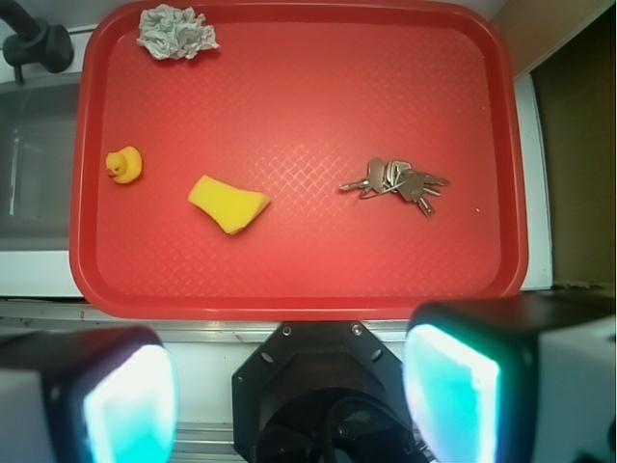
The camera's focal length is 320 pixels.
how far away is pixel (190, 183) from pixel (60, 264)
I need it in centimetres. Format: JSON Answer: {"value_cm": 14.6}
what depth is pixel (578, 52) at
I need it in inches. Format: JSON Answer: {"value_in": 9.3}
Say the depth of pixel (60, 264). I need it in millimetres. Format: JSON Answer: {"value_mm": 286}
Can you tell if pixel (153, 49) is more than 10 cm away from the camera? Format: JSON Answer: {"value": true}
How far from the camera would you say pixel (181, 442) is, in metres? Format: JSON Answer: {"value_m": 0.273}
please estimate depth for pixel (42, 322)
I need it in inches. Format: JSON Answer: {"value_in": 10.7}
